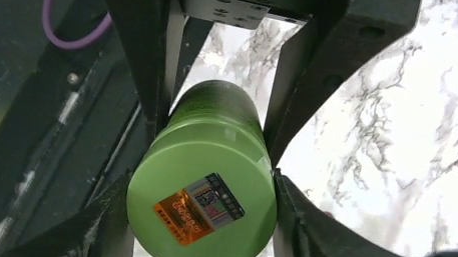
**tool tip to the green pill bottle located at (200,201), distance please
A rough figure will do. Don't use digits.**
Two centimetres

